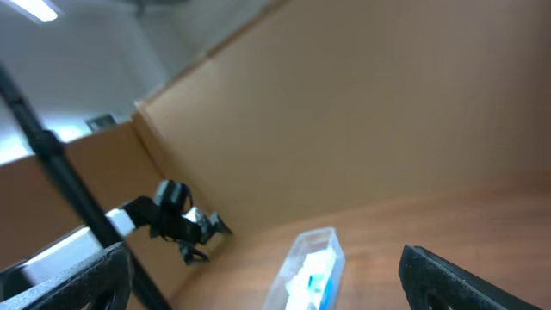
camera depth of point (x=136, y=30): 364cm
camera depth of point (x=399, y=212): 89cm
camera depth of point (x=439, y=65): 75cm
